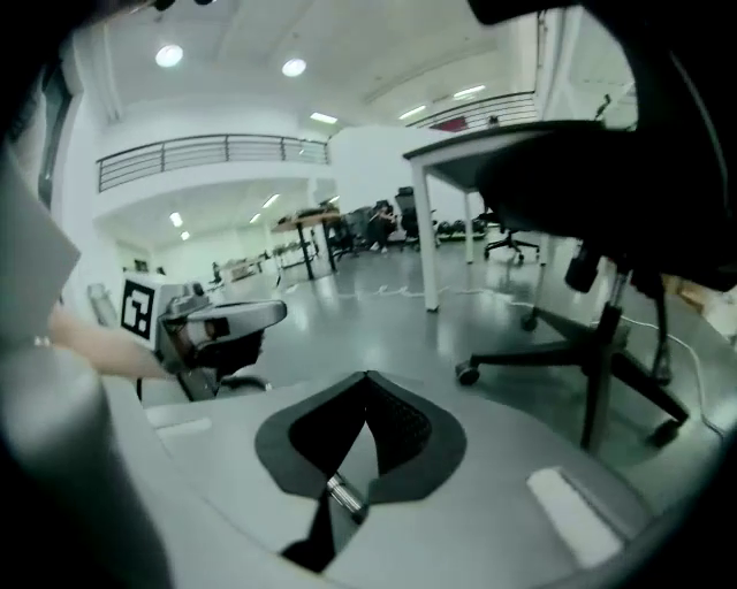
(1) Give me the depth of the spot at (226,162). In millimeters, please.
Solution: 2676 mm
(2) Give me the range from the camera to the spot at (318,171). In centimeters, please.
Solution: 427.3 cm
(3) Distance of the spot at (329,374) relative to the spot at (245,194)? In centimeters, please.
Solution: 545.4 cm
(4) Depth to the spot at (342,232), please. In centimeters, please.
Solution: 303.5 cm
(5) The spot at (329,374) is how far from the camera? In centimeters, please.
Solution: 57.0 cm
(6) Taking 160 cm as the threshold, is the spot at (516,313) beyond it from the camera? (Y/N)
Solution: N
